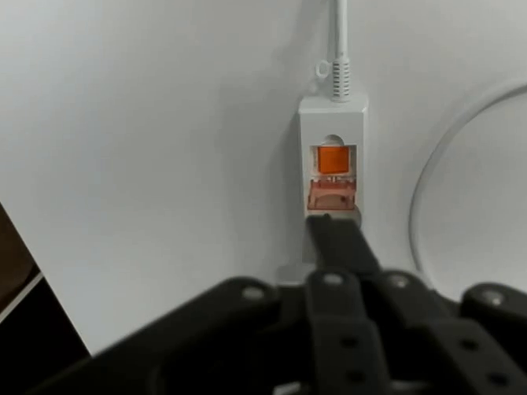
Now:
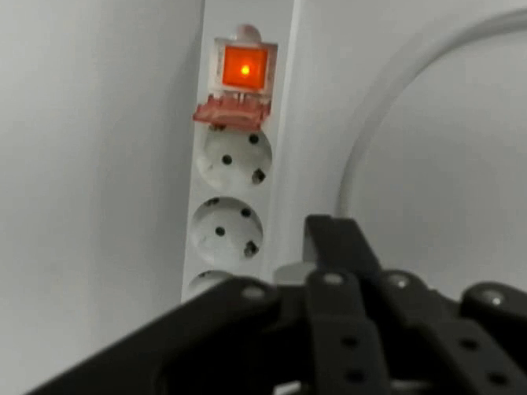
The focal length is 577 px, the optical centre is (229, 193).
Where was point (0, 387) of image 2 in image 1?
hidden
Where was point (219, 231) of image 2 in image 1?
hidden
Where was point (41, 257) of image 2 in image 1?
[180, 251]
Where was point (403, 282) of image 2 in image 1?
on the gripper
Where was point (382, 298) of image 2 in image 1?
on the gripper
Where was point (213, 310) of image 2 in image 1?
on the gripper
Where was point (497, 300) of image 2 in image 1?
on the gripper
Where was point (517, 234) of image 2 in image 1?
out of view
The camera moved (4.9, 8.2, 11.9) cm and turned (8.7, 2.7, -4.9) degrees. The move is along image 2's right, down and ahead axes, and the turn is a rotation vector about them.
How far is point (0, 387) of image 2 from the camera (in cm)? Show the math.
Match in image 1: hidden, so can't triangulate
Estimated depth ≈ 41.7 cm
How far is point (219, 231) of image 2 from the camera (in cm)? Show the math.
Match in image 1: hidden, so can't triangulate
Estimated depth ≈ 32.0 cm
